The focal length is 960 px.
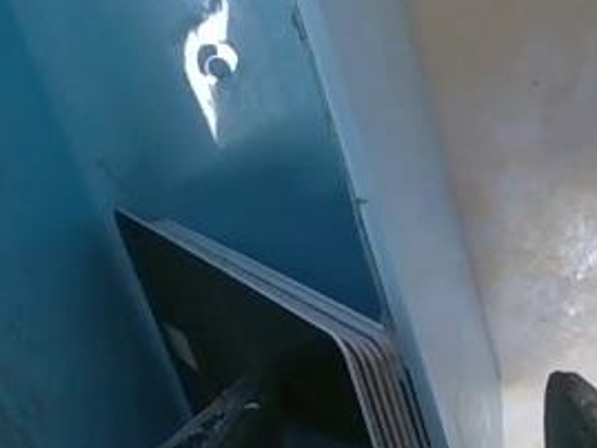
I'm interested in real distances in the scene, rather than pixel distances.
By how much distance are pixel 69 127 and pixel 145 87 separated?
0.054ft

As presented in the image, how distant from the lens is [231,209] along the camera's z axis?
18.9 centimetres

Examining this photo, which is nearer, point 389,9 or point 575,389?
point 575,389

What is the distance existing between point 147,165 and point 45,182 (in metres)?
0.02

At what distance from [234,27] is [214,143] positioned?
0.02 meters

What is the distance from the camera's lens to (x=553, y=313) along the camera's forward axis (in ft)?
0.62

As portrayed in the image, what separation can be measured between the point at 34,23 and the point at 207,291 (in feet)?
0.20

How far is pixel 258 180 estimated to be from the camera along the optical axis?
0.609 ft

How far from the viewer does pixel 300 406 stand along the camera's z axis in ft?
0.49

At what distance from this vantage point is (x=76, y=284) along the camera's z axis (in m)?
0.18

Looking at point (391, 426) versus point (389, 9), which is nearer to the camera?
point (391, 426)

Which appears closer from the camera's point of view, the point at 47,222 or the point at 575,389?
the point at 575,389

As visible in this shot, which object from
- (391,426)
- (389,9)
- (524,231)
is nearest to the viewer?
(391,426)

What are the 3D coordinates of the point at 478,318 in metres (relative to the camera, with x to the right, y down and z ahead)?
(0.036, 0.019, 0.188)

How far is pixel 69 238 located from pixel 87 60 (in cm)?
3.3

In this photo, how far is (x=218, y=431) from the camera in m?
0.11

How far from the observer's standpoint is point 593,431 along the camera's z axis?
4.29 inches

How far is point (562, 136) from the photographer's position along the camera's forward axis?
0.573 feet

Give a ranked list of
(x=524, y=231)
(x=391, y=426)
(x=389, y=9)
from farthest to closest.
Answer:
(x=524, y=231) > (x=389, y=9) > (x=391, y=426)

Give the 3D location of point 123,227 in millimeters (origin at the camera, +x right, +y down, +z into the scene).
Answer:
(-33, 1, 190)

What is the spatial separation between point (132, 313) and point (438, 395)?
0.09 metres

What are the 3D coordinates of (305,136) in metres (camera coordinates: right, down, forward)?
(0.002, -0.016, 0.181)

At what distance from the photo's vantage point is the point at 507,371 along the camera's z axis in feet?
0.65
